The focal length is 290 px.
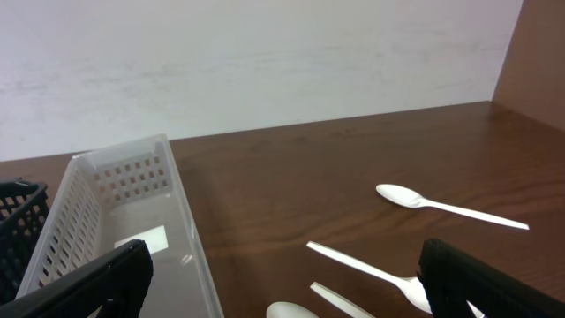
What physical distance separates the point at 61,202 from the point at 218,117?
1.117 feet

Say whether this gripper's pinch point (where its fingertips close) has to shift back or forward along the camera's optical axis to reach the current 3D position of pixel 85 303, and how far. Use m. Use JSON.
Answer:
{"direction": "back", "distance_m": 0.024}

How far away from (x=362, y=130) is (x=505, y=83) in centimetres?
34.2

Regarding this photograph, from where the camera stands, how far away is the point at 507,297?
0.060 metres

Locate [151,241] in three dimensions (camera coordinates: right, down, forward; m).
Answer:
(-0.160, 0.105, 0.356)

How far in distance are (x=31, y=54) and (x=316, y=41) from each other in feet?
1.651

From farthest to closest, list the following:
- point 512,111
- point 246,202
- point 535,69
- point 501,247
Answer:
point 512,111 > point 535,69 > point 246,202 > point 501,247

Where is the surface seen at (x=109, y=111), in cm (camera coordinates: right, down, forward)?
(-33.3, -9.0, 55.7)

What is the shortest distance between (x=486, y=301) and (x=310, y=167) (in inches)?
16.26

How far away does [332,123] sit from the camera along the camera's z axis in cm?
62.4

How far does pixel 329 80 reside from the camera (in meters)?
0.584

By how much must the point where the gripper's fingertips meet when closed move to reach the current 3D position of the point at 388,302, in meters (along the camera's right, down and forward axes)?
(0.100, 0.097, 0.165)

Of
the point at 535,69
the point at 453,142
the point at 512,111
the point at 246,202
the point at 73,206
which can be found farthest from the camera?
the point at 512,111

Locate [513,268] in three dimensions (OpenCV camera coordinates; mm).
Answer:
(230, 109, 279)

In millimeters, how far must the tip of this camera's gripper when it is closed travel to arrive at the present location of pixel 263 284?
216

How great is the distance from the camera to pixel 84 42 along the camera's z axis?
490mm

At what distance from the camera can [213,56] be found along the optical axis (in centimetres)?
52.9

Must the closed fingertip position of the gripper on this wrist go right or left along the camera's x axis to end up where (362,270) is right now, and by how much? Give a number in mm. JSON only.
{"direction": "right", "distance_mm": 85}

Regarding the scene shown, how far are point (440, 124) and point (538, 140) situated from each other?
6.05 inches

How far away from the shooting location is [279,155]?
1.714 feet

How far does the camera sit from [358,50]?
0.561 metres

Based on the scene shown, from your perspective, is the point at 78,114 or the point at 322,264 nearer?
the point at 322,264

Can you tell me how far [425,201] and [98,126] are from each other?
23.68 inches

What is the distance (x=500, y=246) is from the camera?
0.992 ft

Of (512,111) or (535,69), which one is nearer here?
(535,69)

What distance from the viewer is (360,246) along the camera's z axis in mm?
320
